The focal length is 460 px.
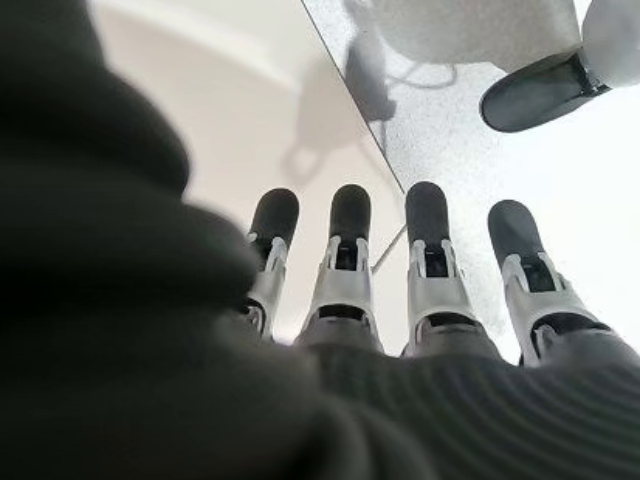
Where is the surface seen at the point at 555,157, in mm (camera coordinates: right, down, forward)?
(274, -97, 518)

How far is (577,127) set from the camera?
0.502 m

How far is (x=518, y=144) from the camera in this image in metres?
0.527

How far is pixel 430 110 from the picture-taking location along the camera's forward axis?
54.8cm

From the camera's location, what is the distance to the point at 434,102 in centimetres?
54.4

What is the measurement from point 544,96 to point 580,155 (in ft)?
0.299

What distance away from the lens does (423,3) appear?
519 millimetres

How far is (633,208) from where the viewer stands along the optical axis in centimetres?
50.7

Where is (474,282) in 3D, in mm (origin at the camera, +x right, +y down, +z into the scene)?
(199, 54, 588)

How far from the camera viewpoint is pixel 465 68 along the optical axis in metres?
0.523

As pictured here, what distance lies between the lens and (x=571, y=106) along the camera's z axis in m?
0.473

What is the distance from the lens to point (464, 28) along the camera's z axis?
20.14 inches

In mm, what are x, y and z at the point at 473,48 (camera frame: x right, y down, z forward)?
(179, -224, 514)
